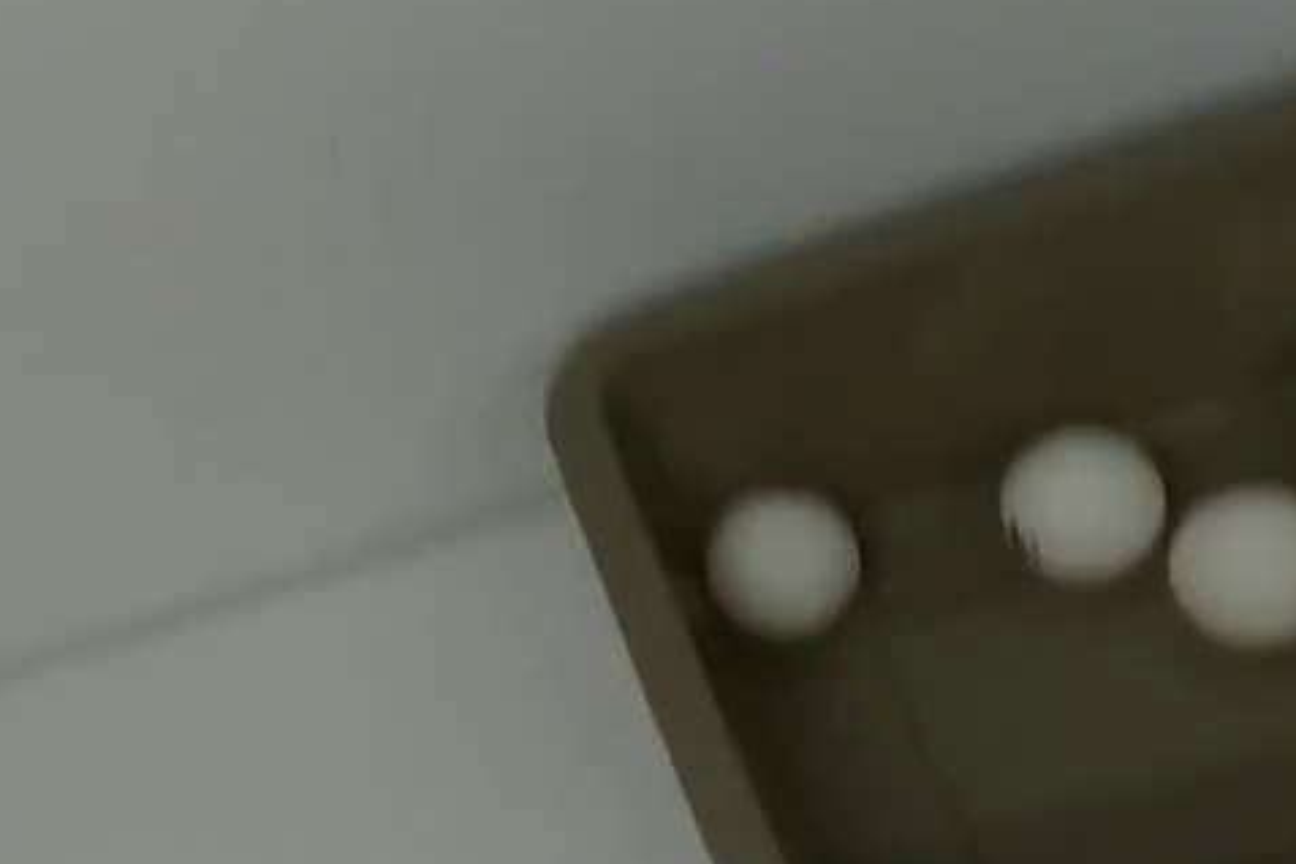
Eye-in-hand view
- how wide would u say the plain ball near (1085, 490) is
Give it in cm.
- My estimate is 3.8cm.
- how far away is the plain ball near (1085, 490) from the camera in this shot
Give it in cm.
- Roughly 61.0cm from the viewpoint.
